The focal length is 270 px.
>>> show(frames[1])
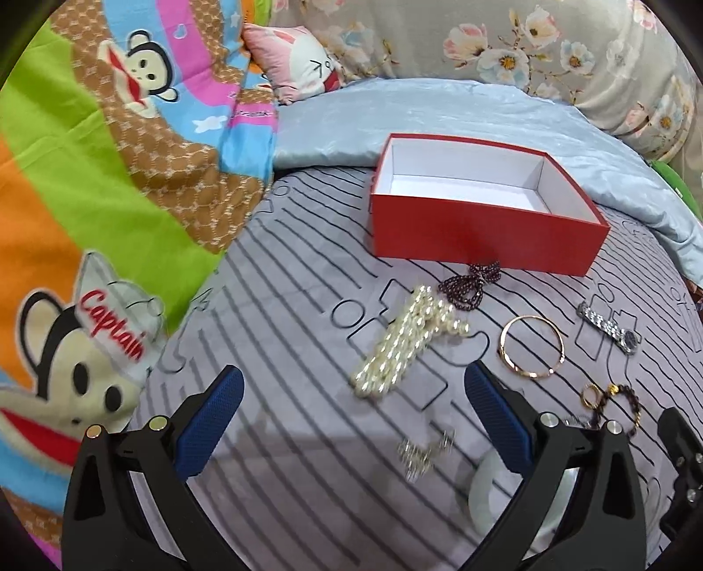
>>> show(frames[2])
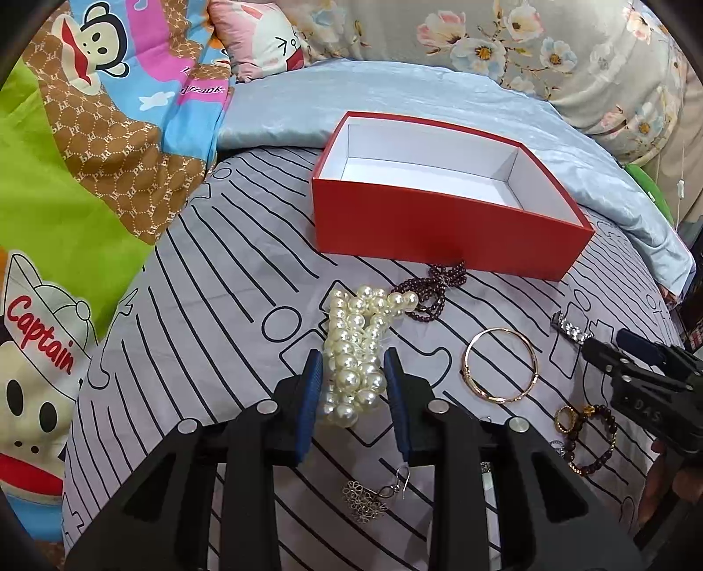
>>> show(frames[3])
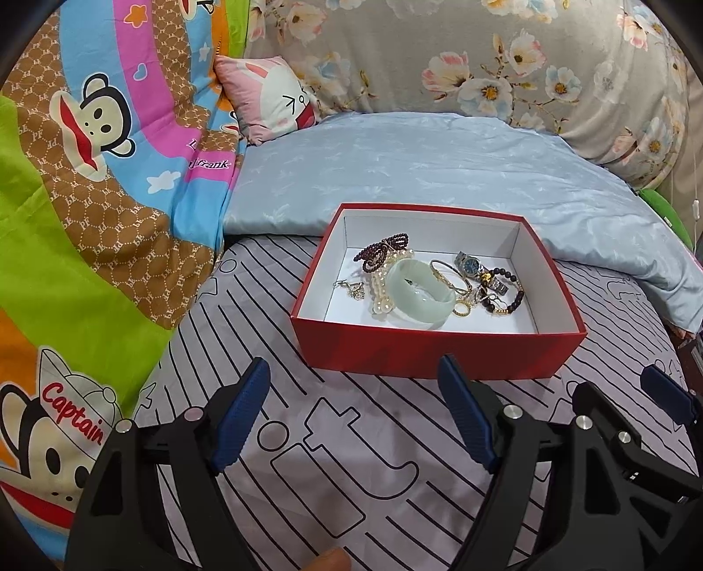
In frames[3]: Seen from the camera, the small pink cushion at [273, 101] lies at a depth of 67.7 centimeters.
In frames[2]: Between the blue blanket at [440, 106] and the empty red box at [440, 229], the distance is 42.2 centimeters.
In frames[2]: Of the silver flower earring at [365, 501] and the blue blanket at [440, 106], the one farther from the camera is the blue blanket.
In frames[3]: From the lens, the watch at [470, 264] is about 29.4 centimeters away.
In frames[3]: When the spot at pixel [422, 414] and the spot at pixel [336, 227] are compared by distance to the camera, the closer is the spot at pixel [422, 414].
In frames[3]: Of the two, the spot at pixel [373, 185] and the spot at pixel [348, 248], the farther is the spot at pixel [373, 185].
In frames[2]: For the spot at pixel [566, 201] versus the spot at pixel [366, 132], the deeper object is the spot at pixel [366, 132].
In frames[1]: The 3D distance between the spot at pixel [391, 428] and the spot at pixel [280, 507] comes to 9.4 centimeters.
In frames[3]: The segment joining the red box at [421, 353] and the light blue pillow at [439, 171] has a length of 39.4 centimeters.
